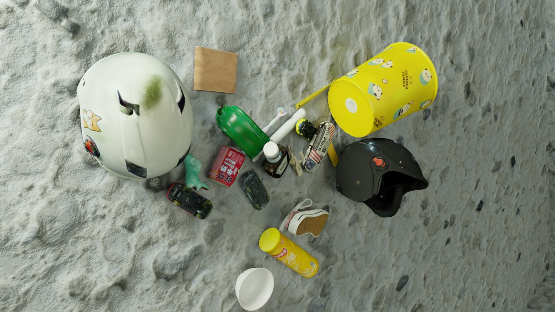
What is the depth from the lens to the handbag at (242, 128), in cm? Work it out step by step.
Edges: (219, 108), (262, 150)
True span parallel to the image plane ≈ 14.7 cm
Span in the image = √((262 - 219)² + (150 - 108)²) = 60 px
Focal length ≈ 400 px
Distance from the camera = focal length · true span / span in the image = 400 · 14.7 / 60 = 98.0 cm
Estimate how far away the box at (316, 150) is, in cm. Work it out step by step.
Edges: (330, 122), (308, 172)
True span parallel to the image plane ≈ 16.2 cm
Span in the image = √((330 - 308)² + (172 - 122)²) = 55 px
Distance from the camera = focal length · true span / span in the image = 400 · 16.2 / 55 = 117.8 cm
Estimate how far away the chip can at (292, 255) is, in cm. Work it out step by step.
Edges: (261, 234), (318, 270)
True span parallel to the image plane ≈ 19.7 cm
Span in the image = √((318 - 261)² + (270 - 234)²) = 67 px
Distance from the camera = focal length · true span / span in the image = 400 · 19.7 / 67 = 117.6 cm
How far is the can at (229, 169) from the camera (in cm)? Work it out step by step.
Edges: (234, 148), (218, 182)
True span parallel to the image plane ≈ 9.4 cm
Span in the image = √((234 - 218)² + (182 - 148)²) = 38 px
Distance from the camera = focal length · true span / span in the image = 400 · 9.4 / 38 = 98.9 cm
